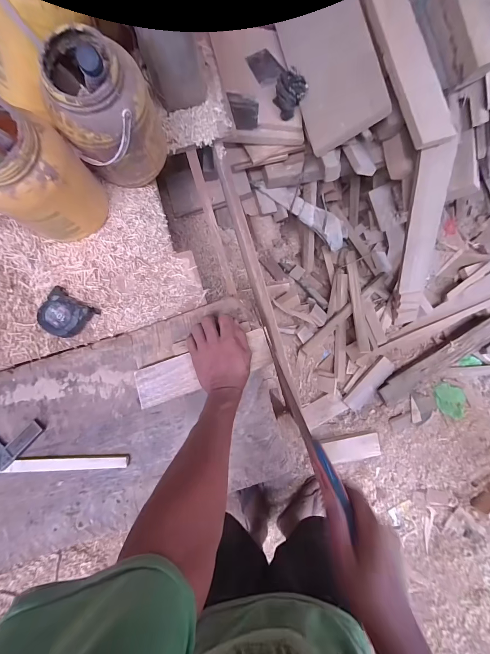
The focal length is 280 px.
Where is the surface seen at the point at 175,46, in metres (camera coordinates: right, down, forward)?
(-0.120, -0.486, 0.484)

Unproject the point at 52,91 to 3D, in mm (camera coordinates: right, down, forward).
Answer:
(-272, -333, 395)

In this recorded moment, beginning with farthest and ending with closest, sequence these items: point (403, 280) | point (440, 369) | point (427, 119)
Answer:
point (440, 369) → point (403, 280) → point (427, 119)

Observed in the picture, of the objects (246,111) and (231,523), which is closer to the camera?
(246,111)

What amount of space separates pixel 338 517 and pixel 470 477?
1.32 metres

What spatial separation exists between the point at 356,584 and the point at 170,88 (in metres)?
0.81

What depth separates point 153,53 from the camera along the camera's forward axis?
0.48 meters

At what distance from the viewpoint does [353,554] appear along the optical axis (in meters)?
0.32

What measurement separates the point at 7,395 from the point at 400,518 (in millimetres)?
1506

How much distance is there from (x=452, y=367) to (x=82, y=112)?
4.686ft

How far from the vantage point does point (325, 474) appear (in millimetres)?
362

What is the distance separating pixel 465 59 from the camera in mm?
616

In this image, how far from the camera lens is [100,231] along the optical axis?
0.58 meters

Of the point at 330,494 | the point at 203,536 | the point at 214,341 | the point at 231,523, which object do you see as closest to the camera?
the point at 203,536

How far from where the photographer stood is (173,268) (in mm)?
599

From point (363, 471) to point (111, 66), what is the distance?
1.48 meters

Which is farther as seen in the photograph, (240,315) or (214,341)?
(240,315)

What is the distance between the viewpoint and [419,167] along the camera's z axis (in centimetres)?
73.4

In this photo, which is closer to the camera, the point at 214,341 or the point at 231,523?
the point at 214,341

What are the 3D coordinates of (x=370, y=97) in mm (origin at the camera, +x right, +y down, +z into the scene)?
(299, -547, 666)

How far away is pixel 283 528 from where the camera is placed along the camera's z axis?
121.3 centimetres

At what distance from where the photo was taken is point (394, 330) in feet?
3.84

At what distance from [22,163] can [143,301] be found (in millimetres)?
281
